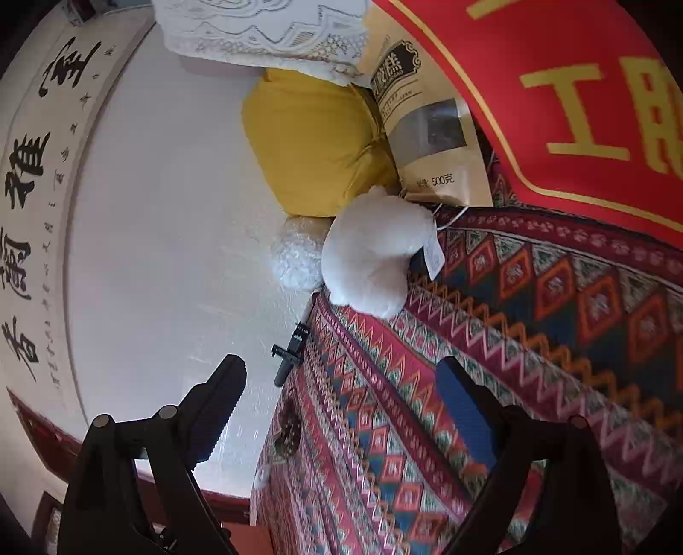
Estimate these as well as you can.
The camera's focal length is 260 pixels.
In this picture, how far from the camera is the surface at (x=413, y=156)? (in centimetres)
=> Roughly 25.2 cm
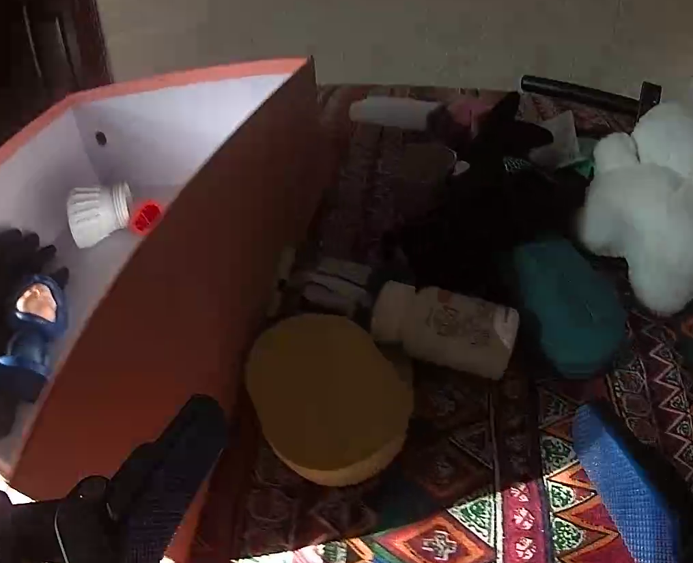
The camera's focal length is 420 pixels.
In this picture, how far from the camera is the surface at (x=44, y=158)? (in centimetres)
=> Roughly 34.5 cm
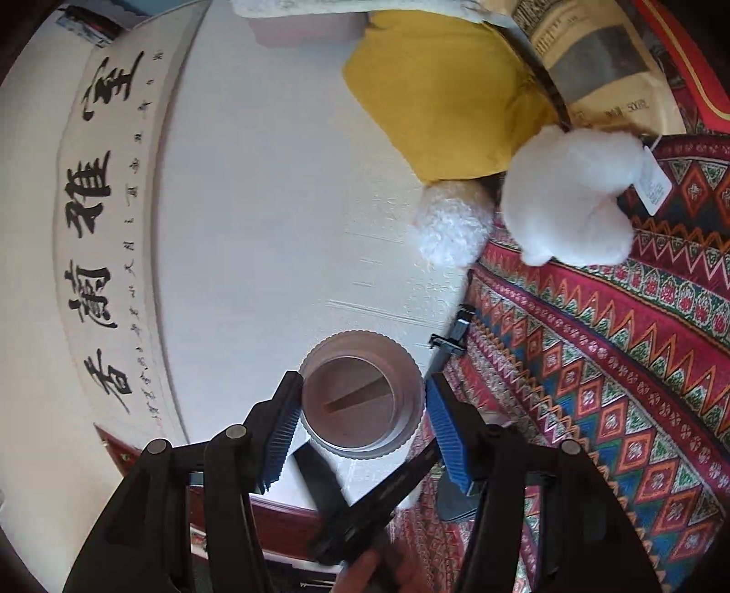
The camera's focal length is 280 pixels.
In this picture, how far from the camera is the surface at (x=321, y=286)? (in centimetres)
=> Roughly 65.8 cm
